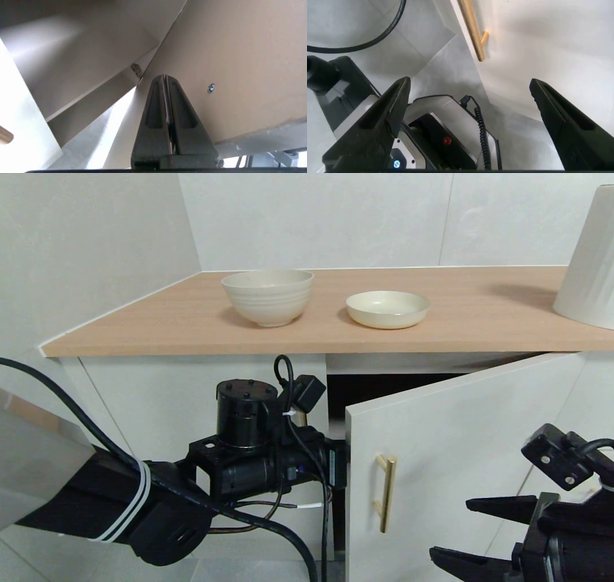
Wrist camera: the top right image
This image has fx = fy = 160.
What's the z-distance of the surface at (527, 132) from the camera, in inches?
Looks like 28.0 inches.
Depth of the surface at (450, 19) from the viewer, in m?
Close to 0.875 meters.
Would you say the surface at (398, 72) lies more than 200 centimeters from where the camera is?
nope
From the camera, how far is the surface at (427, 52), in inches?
Somewhere near 36.7 inches.
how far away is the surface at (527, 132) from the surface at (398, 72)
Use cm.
About 73.6 centimeters.
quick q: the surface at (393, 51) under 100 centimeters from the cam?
yep
